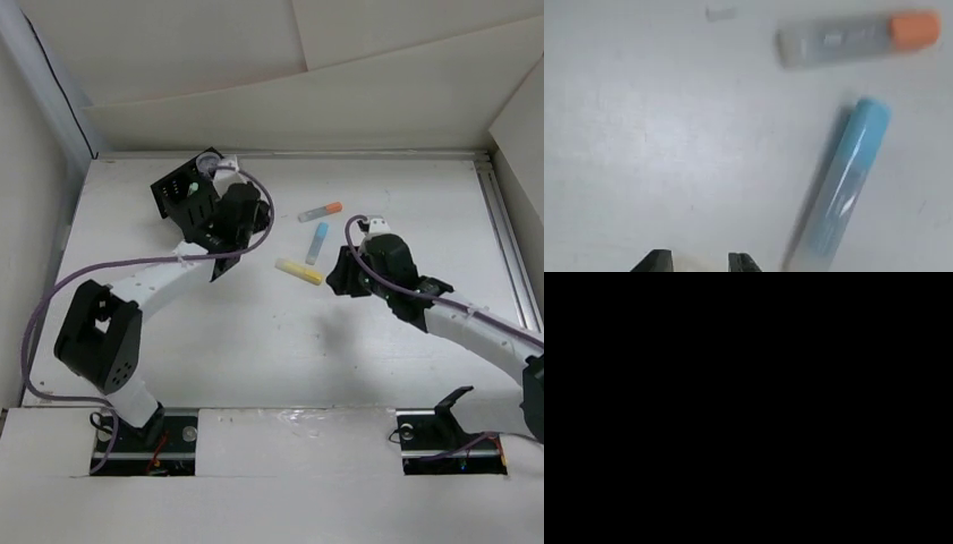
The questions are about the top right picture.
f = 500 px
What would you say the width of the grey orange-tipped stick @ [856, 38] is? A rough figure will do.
About 0.03 m, judging by the image.
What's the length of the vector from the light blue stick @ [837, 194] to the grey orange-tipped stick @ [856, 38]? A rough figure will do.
Close to 0.10 m.
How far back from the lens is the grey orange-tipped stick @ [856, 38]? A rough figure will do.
Close to 0.30 m.
